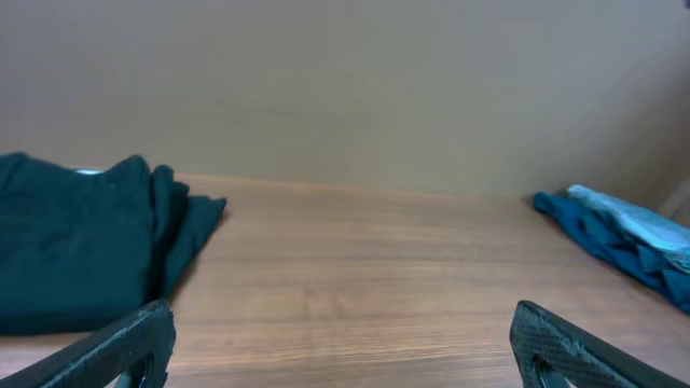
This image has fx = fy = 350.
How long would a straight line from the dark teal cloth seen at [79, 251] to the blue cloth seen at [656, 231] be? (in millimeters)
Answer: 871
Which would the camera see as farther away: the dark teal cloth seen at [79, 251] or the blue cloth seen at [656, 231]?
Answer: blue cloth
